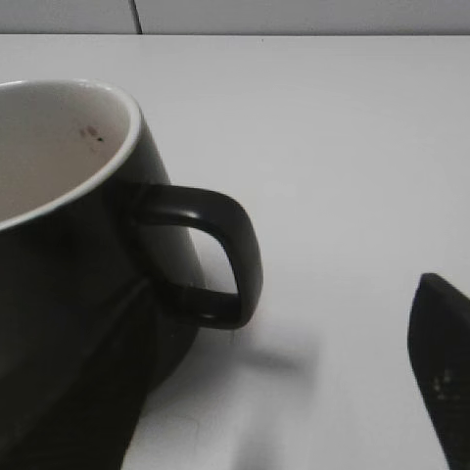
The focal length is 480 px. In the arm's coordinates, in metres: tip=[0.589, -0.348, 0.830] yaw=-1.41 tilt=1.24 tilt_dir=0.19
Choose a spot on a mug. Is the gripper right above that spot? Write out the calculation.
Mug: at (82, 250)
Spot straight below the gripper: (299, 422)
Error right in the image ≈ -0.051 m
Error up in the image ≈ 0.015 m
Image right, in the arm's axes = (cos(yaw), sin(yaw)) = (cos(-1.41), sin(-1.41)) = (0.160, -0.987)
Image up, in the arm's axes = (-sin(yaw), cos(yaw)) = (0.987, 0.160)
Move = error right * image right + error up * image up = -0.051 * (0.160, -0.987) + 0.015 * (0.987, 0.160) = (0.007, 0.053) m
Goal = tip + move = (0.589, -0.348) + (0.007, 0.053) = (0.596, -0.295) m
Length of the move = sqrt(0.007^2 + 0.053^2) = 0.053 m
Lined up (within 0.02 m)? 0.053 >= 0.02, so no
